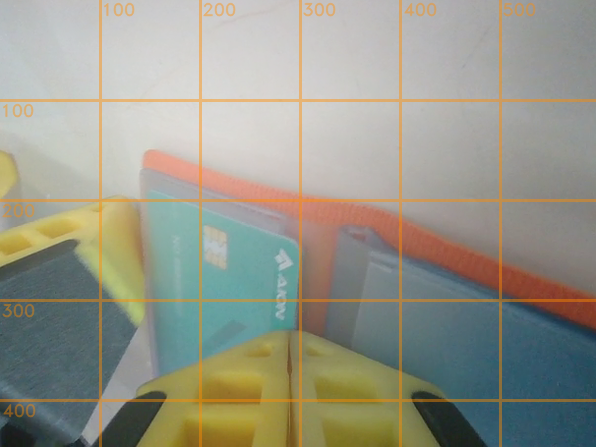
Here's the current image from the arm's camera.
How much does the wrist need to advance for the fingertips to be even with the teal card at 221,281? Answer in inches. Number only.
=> 0.7
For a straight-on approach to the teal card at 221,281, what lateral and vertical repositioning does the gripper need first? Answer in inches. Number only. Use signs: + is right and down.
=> [-0.7, -0.3]
